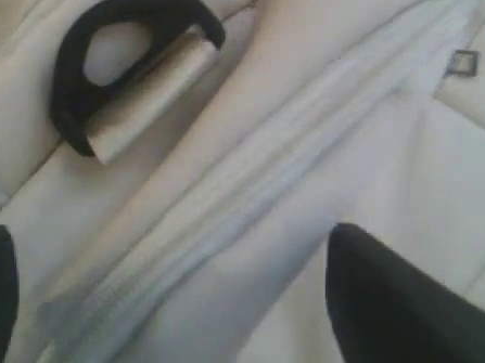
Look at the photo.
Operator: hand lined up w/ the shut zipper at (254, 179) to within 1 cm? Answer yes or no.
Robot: No
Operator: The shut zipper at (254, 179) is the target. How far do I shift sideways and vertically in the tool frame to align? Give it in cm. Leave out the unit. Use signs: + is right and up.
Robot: (1.8, 2.1)
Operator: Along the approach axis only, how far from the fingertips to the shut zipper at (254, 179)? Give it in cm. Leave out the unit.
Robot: 0.5
